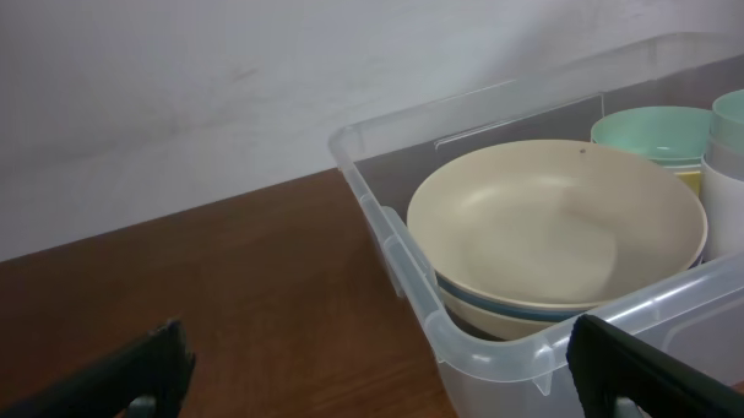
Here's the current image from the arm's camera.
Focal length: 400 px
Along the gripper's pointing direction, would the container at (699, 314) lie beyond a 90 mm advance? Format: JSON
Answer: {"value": false}
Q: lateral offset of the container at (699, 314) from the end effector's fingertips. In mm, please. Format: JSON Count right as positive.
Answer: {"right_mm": 119}
